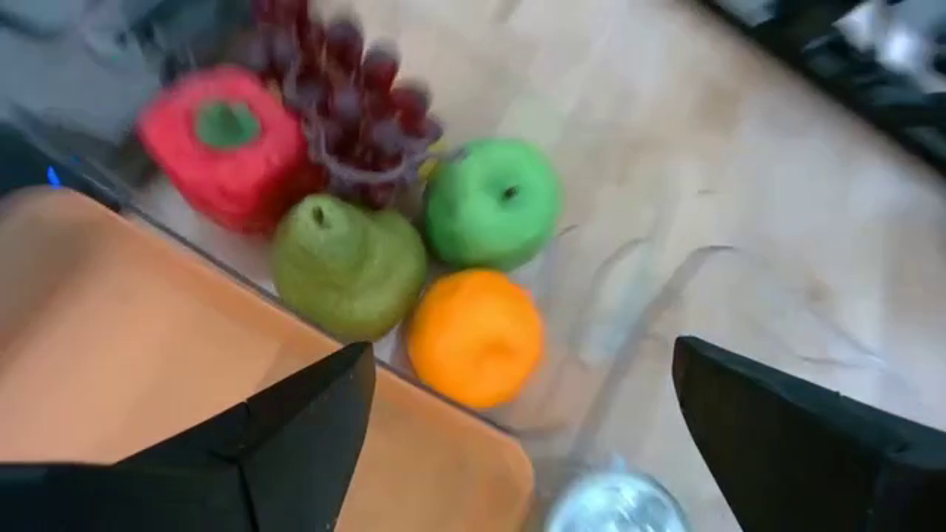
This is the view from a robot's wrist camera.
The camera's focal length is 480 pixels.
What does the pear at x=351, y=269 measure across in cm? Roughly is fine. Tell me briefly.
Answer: Something like 7 cm.
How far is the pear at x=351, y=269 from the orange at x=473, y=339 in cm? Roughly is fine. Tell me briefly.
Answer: approx 6 cm
